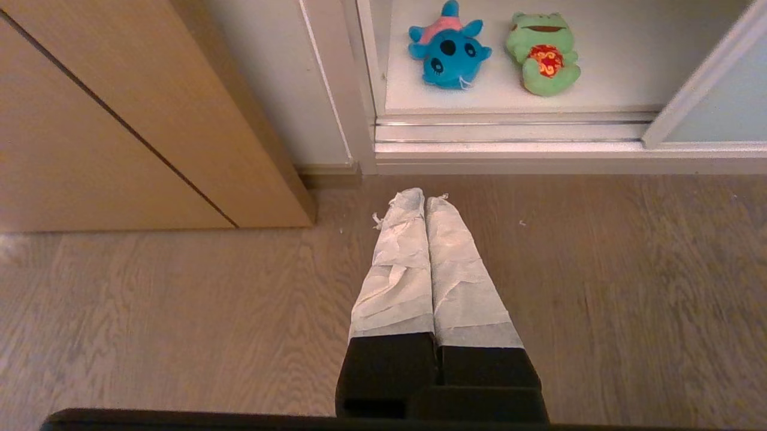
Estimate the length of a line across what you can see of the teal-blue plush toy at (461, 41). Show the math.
True span ≈ 15.6 cm
Endpoints: (423, 69), (482, 27)
Apparent span = √((482 − 423)² + (69 − 27)²) = 72 px
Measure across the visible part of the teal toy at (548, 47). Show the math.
True span ≈ 12.0 cm
Endpoints: (517, 62), (573, 36)
Apparent span = √((573 − 517)² + (62 − 36)²) = 62 px
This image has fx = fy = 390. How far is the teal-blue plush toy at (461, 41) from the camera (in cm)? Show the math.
Distance = focal length × true span / apparent span = 390 × 15.6 / 72 = 84.5 cm
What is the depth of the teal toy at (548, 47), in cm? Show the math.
Distance = focal length × true span / apparent span = 390 × 12.0 / 62 = 75.5 cm
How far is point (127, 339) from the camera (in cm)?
77.0
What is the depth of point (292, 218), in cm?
77.1
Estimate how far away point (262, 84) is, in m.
0.593
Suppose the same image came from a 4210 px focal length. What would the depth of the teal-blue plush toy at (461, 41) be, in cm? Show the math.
Distance = focal length × true span / apparent span = 4210 × 15.6 / 72 = 912.2 cm
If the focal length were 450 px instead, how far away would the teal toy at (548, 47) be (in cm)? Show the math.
Distance = focal length × true span / apparent span = 450 × 12.0 / 62 = 87.1 cm
